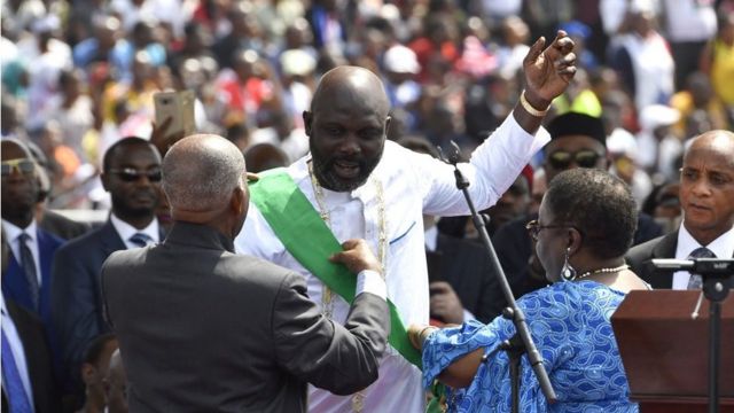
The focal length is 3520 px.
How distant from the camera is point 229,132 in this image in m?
33.0

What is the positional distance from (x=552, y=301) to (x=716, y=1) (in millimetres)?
38176

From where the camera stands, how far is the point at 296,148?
3675 centimetres

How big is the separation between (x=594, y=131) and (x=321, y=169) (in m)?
5.80

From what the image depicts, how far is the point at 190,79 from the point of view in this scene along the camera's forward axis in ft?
133

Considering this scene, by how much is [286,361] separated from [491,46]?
35.4 m

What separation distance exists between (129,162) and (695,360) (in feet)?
30.7

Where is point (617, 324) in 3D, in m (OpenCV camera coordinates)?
(0.78, 0.37, 10.98)

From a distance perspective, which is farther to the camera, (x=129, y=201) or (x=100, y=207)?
(x=100, y=207)

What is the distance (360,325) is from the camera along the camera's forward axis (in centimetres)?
1170

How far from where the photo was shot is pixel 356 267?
1244cm

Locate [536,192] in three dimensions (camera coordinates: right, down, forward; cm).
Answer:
(98, -8, 2045)

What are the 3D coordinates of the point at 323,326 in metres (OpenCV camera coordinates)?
(-0.14, 0.38, 11.27)

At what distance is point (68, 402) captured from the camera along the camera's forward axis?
1903 centimetres

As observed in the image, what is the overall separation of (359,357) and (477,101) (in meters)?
29.7

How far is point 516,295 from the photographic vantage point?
705 inches

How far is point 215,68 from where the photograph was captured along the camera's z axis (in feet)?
140

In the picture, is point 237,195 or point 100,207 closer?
point 237,195

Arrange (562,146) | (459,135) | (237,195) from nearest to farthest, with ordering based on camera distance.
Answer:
(237,195) → (562,146) → (459,135)

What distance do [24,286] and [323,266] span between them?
7814mm

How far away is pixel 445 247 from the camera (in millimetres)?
20500

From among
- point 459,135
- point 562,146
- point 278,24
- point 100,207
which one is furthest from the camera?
point 278,24

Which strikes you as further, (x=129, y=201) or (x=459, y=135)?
(x=459, y=135)
